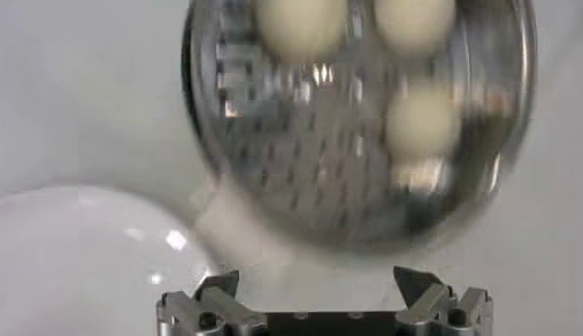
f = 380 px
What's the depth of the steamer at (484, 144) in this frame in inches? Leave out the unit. 13.6
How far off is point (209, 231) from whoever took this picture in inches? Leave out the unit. 18.4
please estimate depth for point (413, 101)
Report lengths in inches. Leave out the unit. 14.0
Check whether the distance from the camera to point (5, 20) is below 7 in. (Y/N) N.
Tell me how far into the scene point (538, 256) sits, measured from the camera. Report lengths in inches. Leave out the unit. 23.8
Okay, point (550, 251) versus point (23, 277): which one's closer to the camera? point (23, 277)
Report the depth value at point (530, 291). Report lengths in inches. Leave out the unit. 23.7
